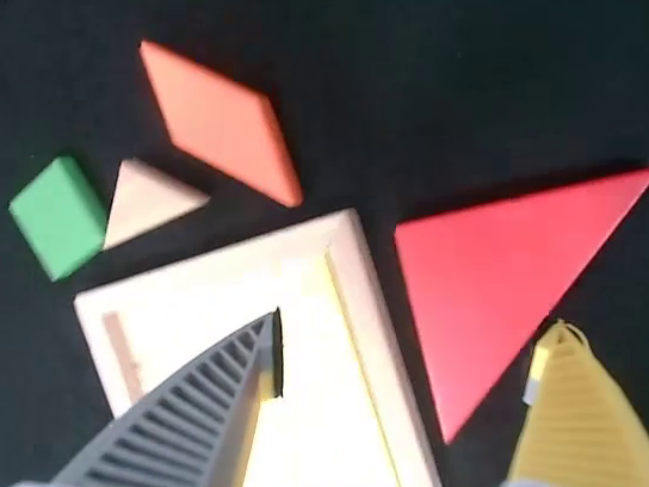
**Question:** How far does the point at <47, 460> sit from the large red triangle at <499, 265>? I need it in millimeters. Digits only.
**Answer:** 225

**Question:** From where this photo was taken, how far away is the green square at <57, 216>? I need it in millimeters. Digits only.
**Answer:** 211

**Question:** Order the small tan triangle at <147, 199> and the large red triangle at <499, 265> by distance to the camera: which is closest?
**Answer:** large red triangle

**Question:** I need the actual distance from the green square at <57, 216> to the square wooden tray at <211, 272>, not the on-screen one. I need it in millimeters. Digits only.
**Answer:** 70

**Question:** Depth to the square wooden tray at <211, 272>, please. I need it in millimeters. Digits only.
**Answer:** 193

